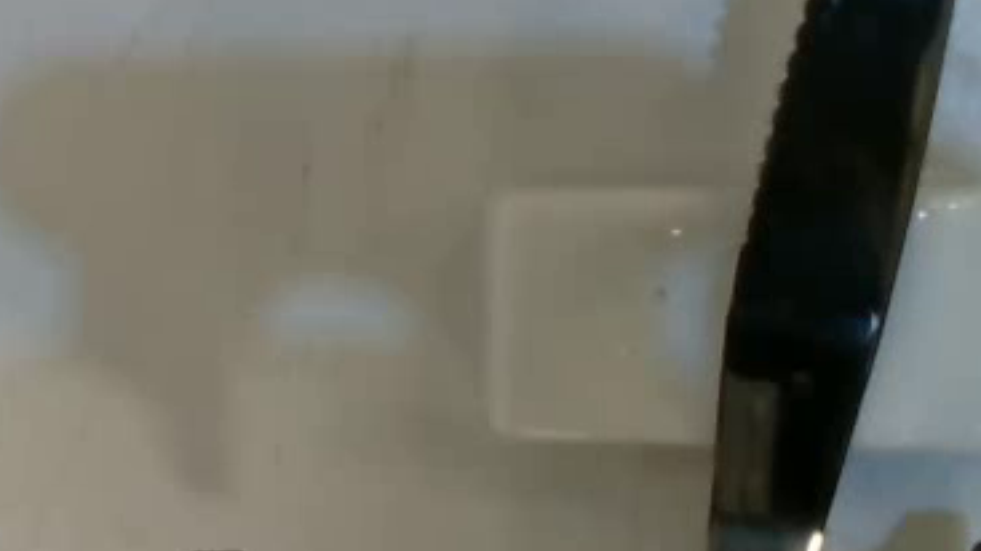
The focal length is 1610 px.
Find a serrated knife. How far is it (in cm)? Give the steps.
Location: (837, 207)
Endpoints: (746, 236), (896, 273)
Apparent size = √((896 − 746)² + (273 − 236)²) = 154 px
Actual size ≈ 1.7 cm
Distance from the camera = focal length × actual size / apparent size = 1610 × 1.7 / 154 = 17.8 cm
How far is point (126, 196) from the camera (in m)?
0.224
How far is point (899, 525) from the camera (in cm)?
20.9
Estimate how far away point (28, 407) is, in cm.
23.1
